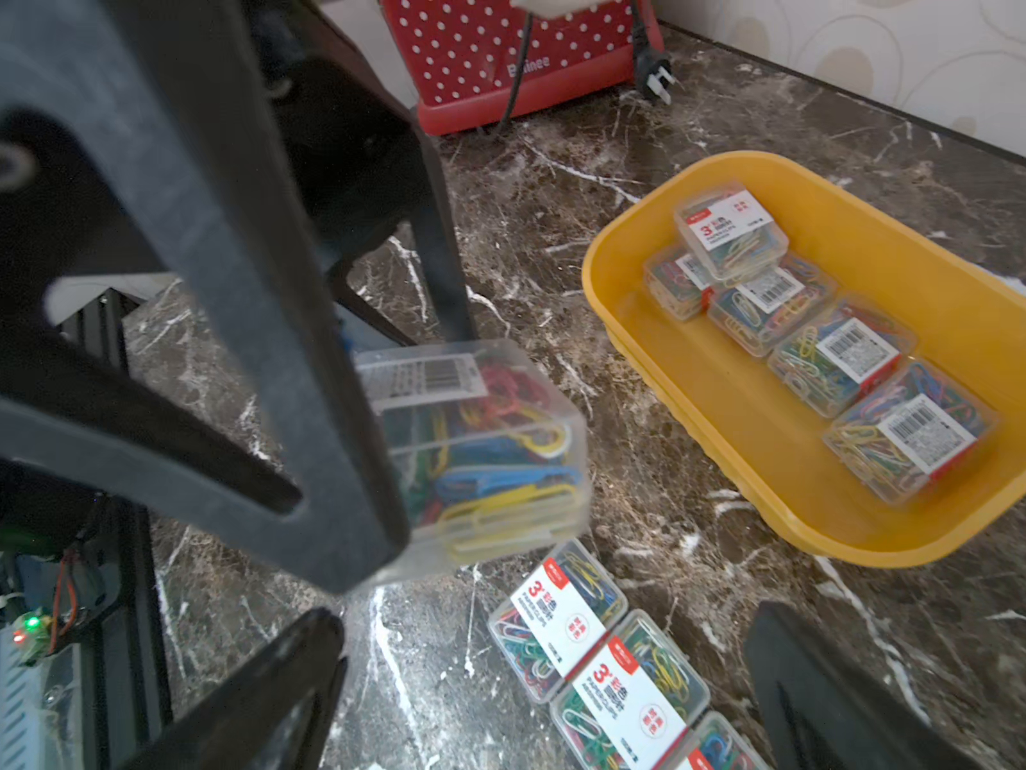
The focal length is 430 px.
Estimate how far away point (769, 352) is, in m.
0.28
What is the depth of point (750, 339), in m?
0.29
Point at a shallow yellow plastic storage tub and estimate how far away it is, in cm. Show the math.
Pixel: (991, 338)
Opposite edges: (691, 166), (996, 516)
Size in pixels = sqrt((996 - 691)**2 + (516 - 166)**2) = 464 px
Real size ~ 24.7 cm
Distance = focal length * real size / size in pixels = 430 * 24.7 / 464 = 22.9 cm
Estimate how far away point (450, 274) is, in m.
0.13
